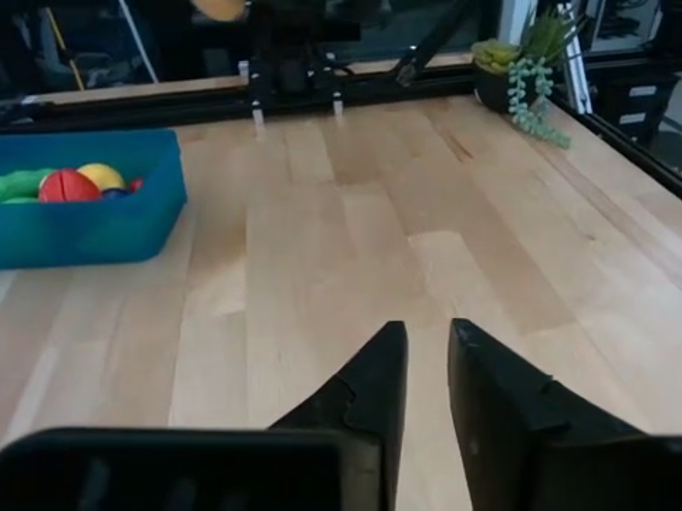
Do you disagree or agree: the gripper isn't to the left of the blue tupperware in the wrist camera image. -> Agree
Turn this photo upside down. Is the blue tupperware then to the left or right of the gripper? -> Right
